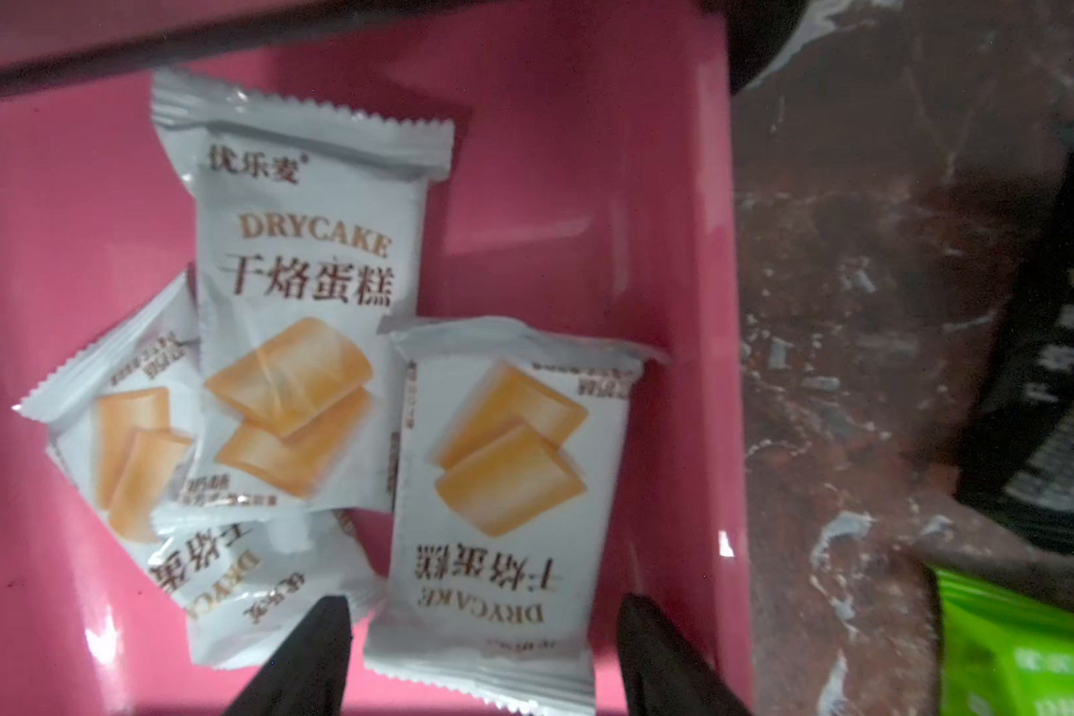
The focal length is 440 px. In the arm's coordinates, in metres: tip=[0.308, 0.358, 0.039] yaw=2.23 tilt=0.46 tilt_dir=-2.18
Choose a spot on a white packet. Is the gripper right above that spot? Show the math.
White packet: at (503, 497)
Spot straight below the gripper: (484, 618)
Offset right in the picture ≈ 0.004 m
Offset up in the picture ≈ 0.028 m
Picture right, in the arm's axes = (cos(yaw), sin(yaw)) = (cos(2.23), sin(2.23)) = (-0.612, 0.790)
Picture up, in the arm's axes = (-sin(yaw), cos(yaw)) = (-0.790, -0.612)
Move = offset right * picture right + offset up * picture up = 0.004 * (-0.612, 0.790) + 0.028 * (-0.790, -0.612) = (-0.025, -0.014) m
New position = tip + move = (0.308, 0.358) + (-0.025, -0.014) = (0.283, 0.344) m
Length of the move = sqrt((-0.025)^2 + (-0.014)^2) = 0.029 m
Lined up (within 0.02 m)? 0.029 >= 0.02, so no
